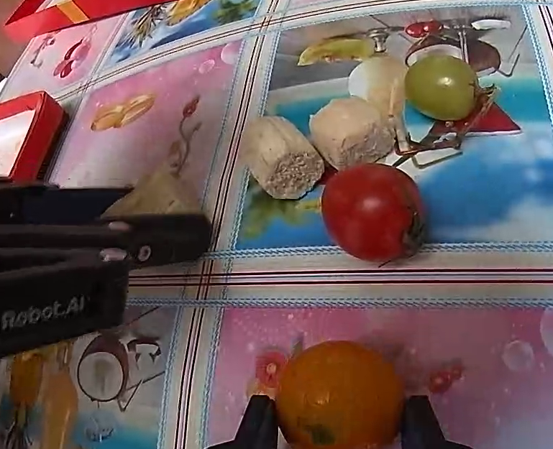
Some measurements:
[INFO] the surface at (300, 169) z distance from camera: 15.9 cm.
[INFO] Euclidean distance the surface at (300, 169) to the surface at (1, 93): 36.5 cm.
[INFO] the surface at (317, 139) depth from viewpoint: 15.7 cm.
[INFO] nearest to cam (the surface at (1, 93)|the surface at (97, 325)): The surface at (97, 325).
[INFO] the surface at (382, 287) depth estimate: 14.1 cm.
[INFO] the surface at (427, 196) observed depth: 14.9 cm.
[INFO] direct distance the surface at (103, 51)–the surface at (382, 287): 28.9 cm.
